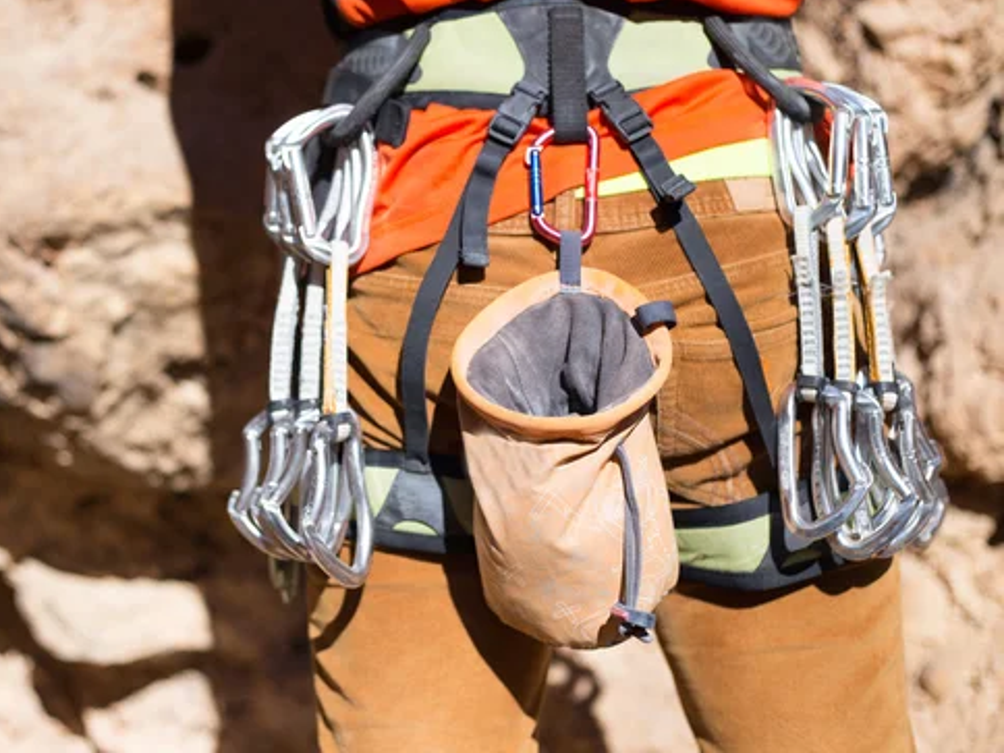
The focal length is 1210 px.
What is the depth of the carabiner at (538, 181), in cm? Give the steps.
Opposite edges: (554, 129), (554, 245)
Real span ≈ 9.9 cm
Apparent span = 245 - 129 = 116 px
Distance = focal length × real span / apparent span = 1210 × 9.9 / 116 = 103.3 cm
